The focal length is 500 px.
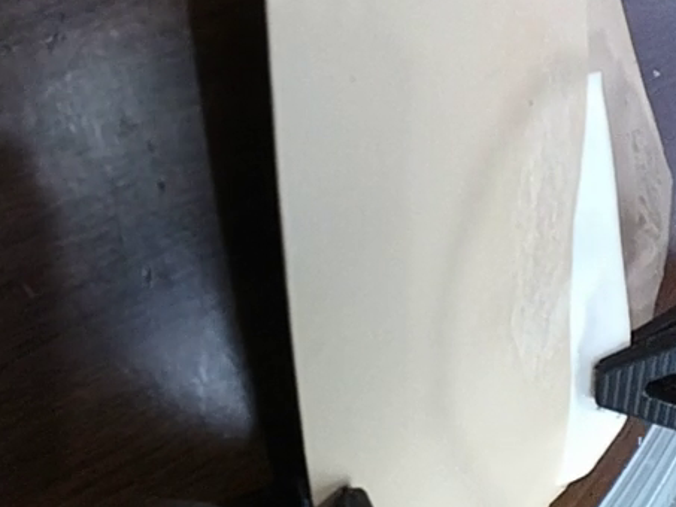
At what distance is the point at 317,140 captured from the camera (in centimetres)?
8.7

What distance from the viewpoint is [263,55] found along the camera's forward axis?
82mm

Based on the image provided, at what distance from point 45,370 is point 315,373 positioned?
0.157ft

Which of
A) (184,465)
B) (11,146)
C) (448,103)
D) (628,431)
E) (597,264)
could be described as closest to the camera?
(11,146)

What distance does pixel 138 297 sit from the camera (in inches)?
2.91

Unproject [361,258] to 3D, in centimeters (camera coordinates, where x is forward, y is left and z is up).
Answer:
(9.6, -0.5, -0.1)

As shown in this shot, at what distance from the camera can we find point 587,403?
159mm

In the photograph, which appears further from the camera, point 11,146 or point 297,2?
point 297,2

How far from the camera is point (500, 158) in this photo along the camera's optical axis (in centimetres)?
11.8

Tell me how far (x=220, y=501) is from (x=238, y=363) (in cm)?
2.8

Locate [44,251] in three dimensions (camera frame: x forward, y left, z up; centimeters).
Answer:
(6.5, 4.3, 0.0)

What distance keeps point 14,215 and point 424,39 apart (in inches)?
3.32

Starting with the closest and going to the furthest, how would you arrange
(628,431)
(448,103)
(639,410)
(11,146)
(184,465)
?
(11,146) → (184,465) → (448,103) → (639,410) → (628,431)

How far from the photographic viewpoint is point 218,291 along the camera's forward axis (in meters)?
0.082

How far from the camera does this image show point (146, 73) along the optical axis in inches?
2.77

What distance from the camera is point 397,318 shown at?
0.336 ft

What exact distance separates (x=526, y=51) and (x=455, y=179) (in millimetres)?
47

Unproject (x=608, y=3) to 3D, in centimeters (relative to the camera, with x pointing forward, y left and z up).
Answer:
(15.8, -10.4, 9.5)

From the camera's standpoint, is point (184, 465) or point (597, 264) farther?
point (597, 264)

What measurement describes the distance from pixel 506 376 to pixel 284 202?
0.270 ft

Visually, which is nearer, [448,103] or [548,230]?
[448,103]

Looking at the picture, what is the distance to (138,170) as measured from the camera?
0.235ft

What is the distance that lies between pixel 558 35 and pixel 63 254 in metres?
0.143
